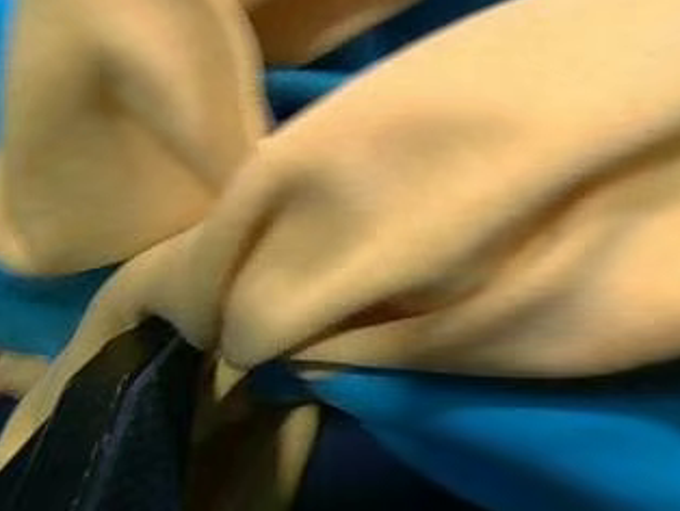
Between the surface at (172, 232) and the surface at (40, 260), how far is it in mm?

Around 18 mm.

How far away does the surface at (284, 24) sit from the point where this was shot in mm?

Around 100 mm.

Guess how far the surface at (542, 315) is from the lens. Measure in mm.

Around 85 mm.

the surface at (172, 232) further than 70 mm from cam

Yes.

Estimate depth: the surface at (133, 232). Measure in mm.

Around 103 mm.

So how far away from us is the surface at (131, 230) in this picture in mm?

Around 103 mm.

